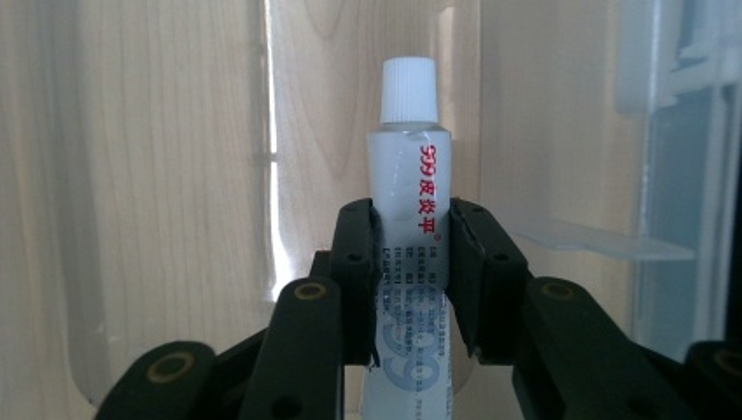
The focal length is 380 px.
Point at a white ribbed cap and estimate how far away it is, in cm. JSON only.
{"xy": [408, 93], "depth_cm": 9.3}
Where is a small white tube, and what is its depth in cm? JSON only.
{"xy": [408, 392], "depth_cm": 9.3}
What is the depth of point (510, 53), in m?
0.154
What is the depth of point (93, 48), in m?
0.145
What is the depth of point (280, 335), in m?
0.061
